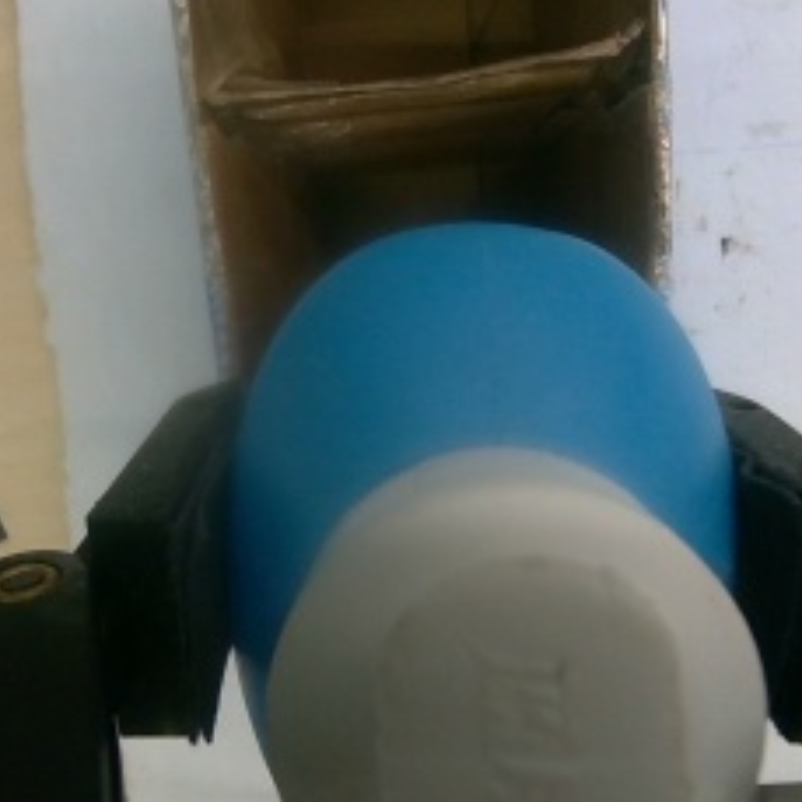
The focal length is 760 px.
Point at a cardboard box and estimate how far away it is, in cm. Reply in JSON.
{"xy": [425, 92], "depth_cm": 18.7}
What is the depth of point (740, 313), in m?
0.332
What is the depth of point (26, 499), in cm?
37.6
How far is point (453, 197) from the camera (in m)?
0.328
